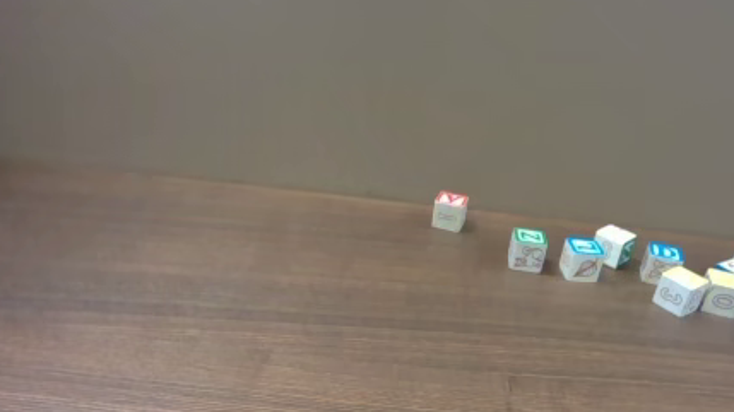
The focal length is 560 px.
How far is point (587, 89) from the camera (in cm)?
56.9
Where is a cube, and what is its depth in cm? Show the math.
Position in the image: (683, 286)
Opposite edges: (658, 280), (700, 301)
Size in pixels = √((700 − 658)² + (301 − 280)²) = 47 px
Actual size ≈ 3.8 cm
Distance from the camera = focal length × actual size ÷ size in pixels = 560 × 3.8 ÷ 47 = 45.3 cm
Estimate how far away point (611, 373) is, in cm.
40.2
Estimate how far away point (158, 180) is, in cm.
60.4
